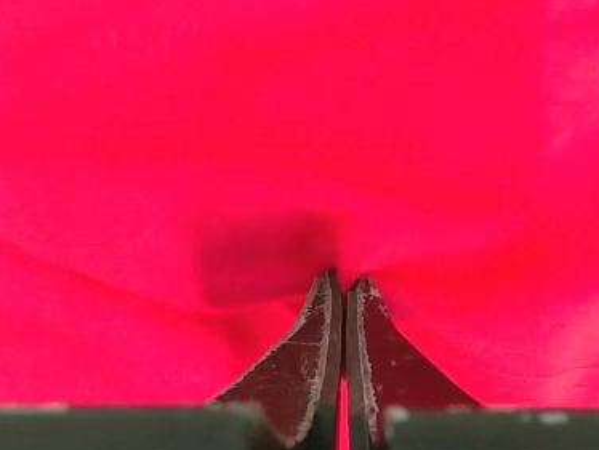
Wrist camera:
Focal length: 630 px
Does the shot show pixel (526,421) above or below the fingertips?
Below

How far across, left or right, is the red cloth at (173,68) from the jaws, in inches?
Left: 1.7 inches

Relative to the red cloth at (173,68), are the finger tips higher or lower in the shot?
Lower

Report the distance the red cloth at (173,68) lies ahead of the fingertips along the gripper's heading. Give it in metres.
0.045 metres

